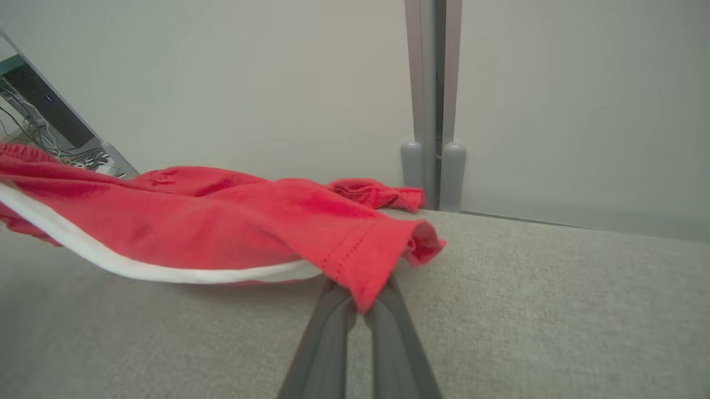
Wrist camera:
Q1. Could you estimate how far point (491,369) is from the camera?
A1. ~132 mm

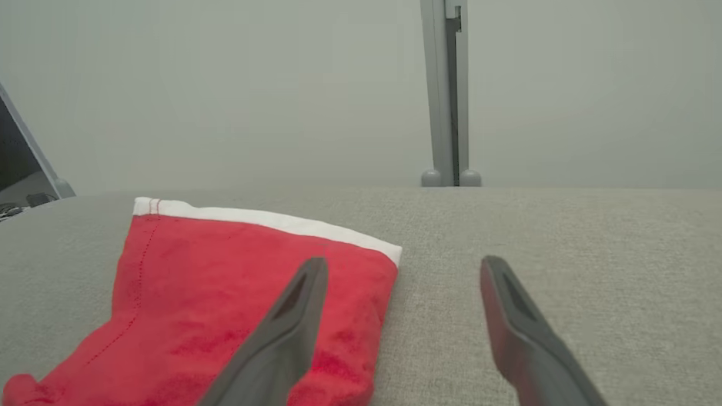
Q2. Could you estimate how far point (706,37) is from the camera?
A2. ~477 mm

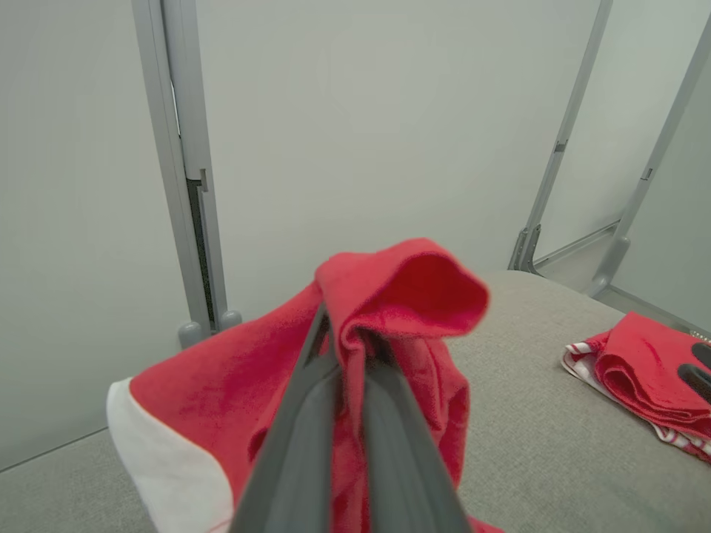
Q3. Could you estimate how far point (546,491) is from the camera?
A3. ~275 mm

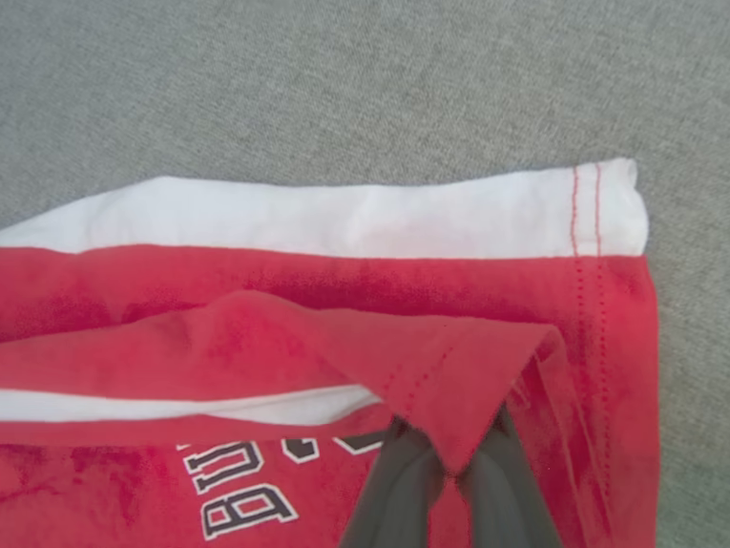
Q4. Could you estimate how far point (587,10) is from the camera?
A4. ~124 mm

